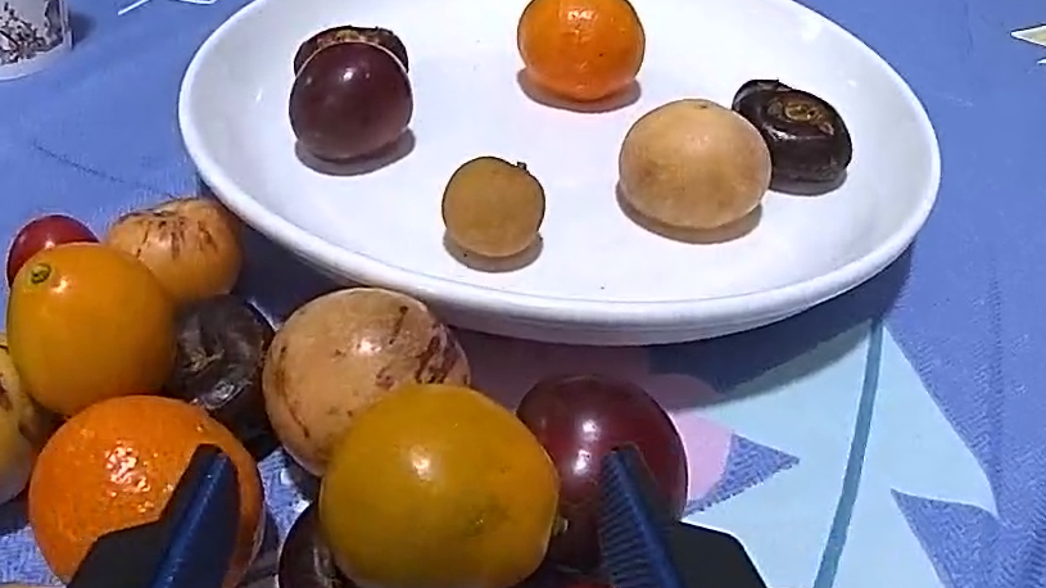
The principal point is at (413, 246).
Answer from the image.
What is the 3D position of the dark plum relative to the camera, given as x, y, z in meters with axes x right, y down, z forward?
(-0.022, -0.049, 0.238)
